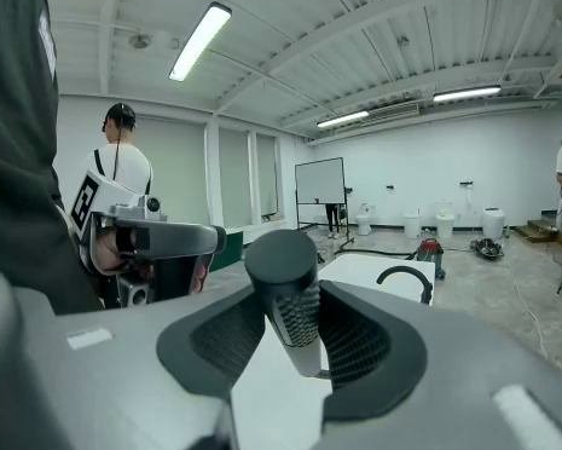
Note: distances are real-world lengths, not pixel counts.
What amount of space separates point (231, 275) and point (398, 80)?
14.026ft

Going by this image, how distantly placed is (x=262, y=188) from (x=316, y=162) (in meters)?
1.502

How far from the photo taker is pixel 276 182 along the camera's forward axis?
479.9 cm

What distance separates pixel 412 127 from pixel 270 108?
347.0cm

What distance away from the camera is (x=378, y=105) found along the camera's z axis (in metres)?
3.174

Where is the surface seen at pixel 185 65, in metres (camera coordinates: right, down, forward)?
(-1.095, -1.666, 1.421)

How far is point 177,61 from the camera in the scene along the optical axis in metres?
1.324

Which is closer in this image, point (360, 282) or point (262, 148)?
point (360, 282)

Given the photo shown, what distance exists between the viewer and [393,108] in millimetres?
2941

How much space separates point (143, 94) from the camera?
2.063 m

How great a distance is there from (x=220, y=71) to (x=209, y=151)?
1572 millimetres

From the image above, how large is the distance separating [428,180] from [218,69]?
4821mm

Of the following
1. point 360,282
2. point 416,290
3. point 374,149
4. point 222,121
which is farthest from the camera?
point 374,149

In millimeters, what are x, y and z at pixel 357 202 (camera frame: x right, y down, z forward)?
(2169, -599, 4906)

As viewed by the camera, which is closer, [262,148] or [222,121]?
[222,121]

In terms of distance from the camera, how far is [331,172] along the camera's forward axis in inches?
138.88

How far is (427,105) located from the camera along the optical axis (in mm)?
2903

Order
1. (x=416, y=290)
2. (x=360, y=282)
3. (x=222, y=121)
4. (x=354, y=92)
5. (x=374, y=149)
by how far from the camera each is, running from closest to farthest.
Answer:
(x=416, y=290)
(x=360, y=282)
(x=354, y=92)
(x=222, y=121)
(x=374, y=149)

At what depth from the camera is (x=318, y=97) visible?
9.804 ft

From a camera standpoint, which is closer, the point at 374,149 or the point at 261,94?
the point at 261,94

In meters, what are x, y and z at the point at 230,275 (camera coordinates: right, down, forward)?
(-0.780, 0.781, 2.807)

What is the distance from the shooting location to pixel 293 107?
344.9 cm

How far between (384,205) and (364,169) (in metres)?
1.109
